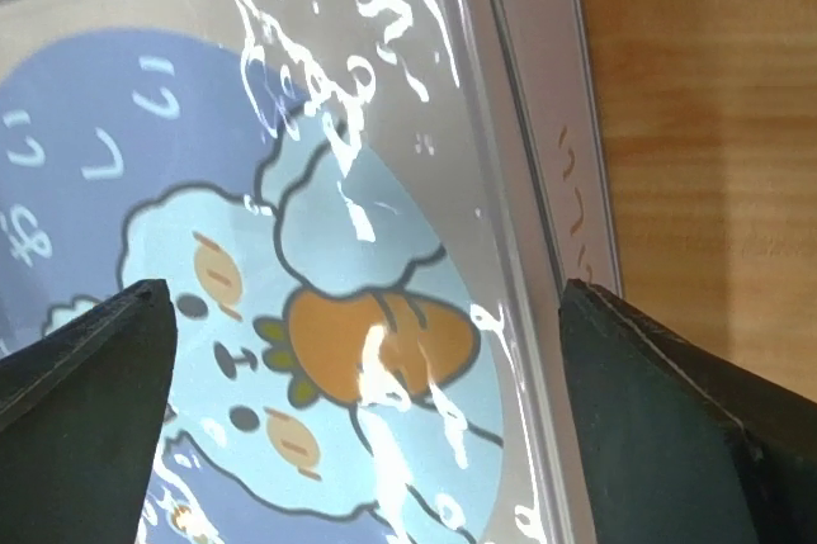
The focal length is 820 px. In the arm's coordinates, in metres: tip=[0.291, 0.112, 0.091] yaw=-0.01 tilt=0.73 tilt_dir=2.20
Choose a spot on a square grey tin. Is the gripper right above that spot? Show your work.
Square grey tin: pixel (260, 113)
Going straight down, the gripper lands at: (402, 271)
Offset right in the image: about -0.031 m
Offset up in the image: about 0.030 m
Image right, in the arm's axes = (cos(yaw), sin(yaw)) = (cos(-0.01), sin(-0.01)) = (1.000, -0.010)
Image up, in the arm's axes = (-sin(yaw), cos(yaw)) = (0.010, 1.000)
Move = offset right * image right + offset up * image up = -0.031 * (1.000, -0.010) + 0.030 * (0.010, 1.000) = (-0.031, 0.030) m
Goal = tip + move = (0.291, 0.112) + (-0.031, 0.030) = (0.260, 0.142) m
Distance to move = sqrt((-0.031)^2 + 0.030^2) = 0.043 m
Lined up (within 0.02 m)? 0.043 >= 0.02, so no
